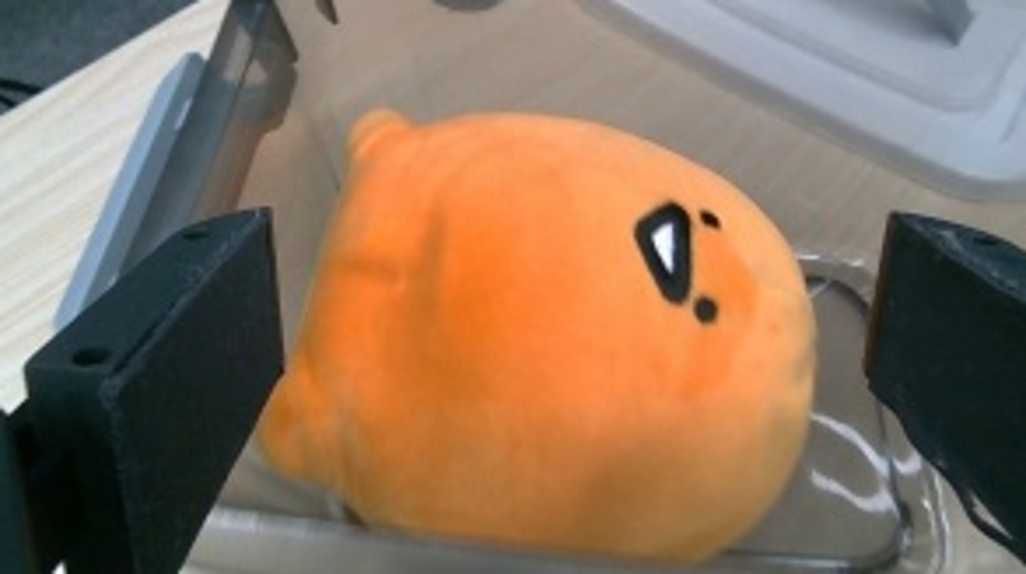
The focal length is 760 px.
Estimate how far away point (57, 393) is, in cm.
6.3
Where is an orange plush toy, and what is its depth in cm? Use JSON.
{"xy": [541, 397], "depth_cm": 16.4}
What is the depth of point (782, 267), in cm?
18.5
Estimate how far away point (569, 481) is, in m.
0.16
